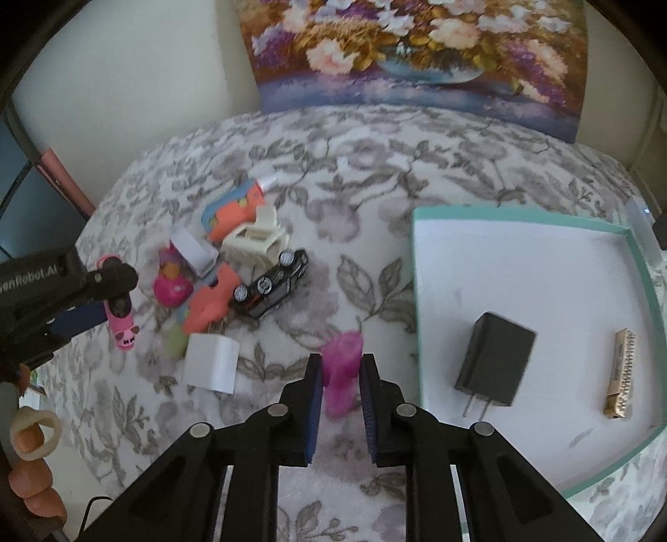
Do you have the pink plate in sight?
no

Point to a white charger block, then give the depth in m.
(211, 363), 0.165 metres

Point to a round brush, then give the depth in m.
No round brush in view, so I can't say.

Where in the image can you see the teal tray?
(517, 219)

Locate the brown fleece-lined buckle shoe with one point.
I don't see the brown fleece-lined buckle shoe anywhere in the frame.

